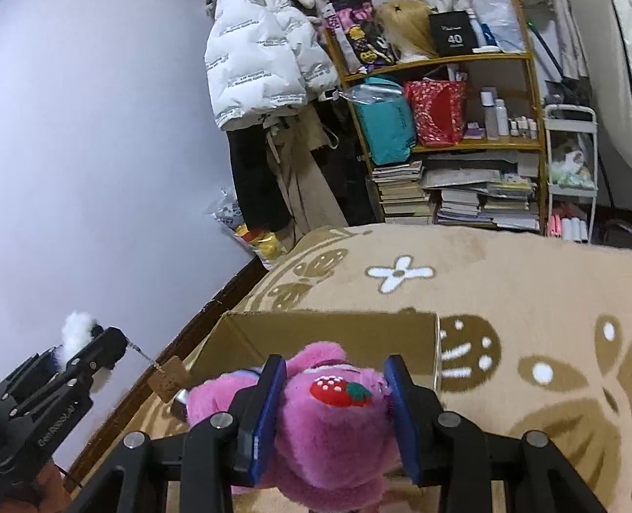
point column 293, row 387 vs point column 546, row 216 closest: Point column 293, row 387
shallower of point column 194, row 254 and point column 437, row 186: Point column 437, row 186
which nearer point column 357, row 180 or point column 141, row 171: Point column 141, row 171
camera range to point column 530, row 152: 846 mm
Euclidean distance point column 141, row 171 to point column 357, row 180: 905 mm
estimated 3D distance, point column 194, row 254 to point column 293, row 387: 1268 mm
